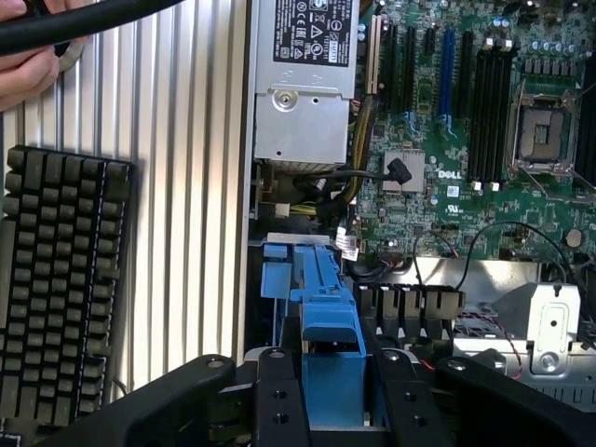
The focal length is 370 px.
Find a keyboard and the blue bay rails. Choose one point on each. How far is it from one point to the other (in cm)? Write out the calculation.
Keyboard: pixel (56, 279), depth ≈ 37.8 cm
Blue bay rails: pixel (284, 270), depth ≈ 26.6 cm
Difference in the image plane ≈ 24.3 cm
Depth difference = 37.8 − 26.6 = 11.2 cm
Total distance = √(difference in the image plane² + depth difference²) = √(24.3² + 11.2²) = 26.8 cm
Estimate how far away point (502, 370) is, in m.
0.277
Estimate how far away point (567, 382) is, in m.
0.347
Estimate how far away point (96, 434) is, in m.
0.073
